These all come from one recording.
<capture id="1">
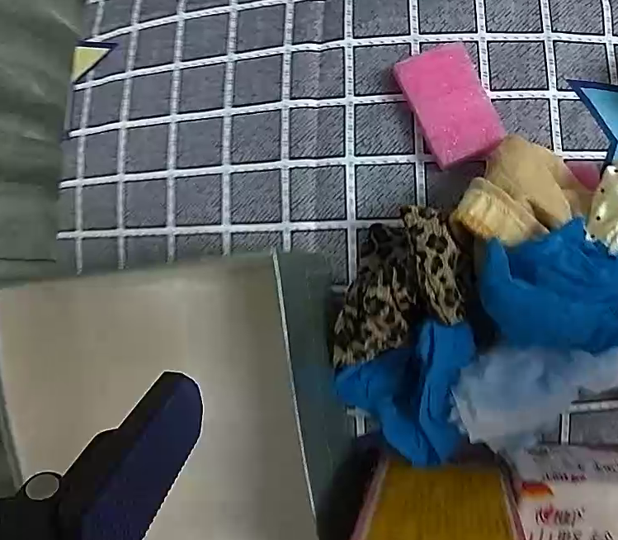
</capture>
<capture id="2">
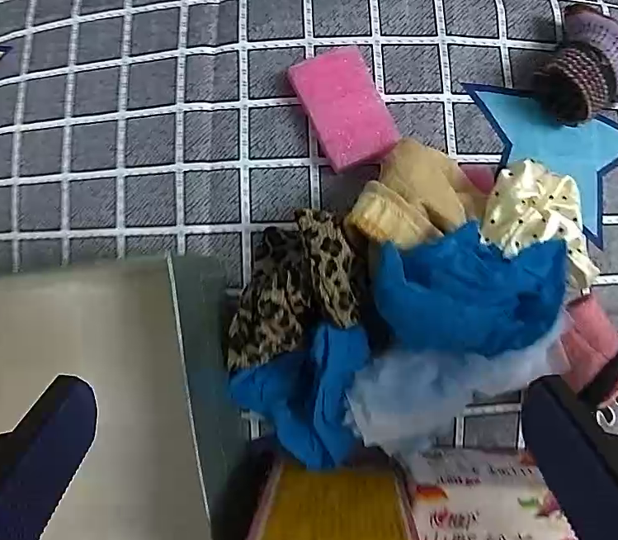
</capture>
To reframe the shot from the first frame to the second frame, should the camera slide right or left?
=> right
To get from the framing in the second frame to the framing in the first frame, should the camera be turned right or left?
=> left
